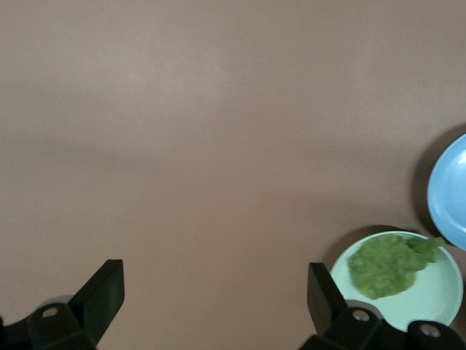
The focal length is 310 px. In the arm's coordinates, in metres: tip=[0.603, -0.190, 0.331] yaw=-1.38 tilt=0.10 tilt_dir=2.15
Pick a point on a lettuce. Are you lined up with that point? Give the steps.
Lettuce: pixel (384, 265)
Spot straight below the gripper: (249, 172)
Offset right in the image: about 0.210 m
Offset up in the image: about -0.146 m
Image right, in the arm's axes = (cos(yaw), sin(yaw)) = (cos(-1.38), sin(-1.38)) = (0.190, -0.982)
Image up, in the arm's axes = (-sin(yaw), cos(yaw)) = (0.982, 0.190)
Move = offset right * image right + offset up * image up = 0.210 * (0.190, -0.982) + (-0.146) * (0.982, 0.190) = (-0.103, -0.234) m
New position = tip + move = (0.603, -0.190) + (-0.103, -0.234) = (0.500, -0.424) m
Length of the move = sqrt((-0.103)^2 + (-0.234)^2) = 0.256 m
Lined up (within 0.02 m)? 0.256 >= 0.02, so no
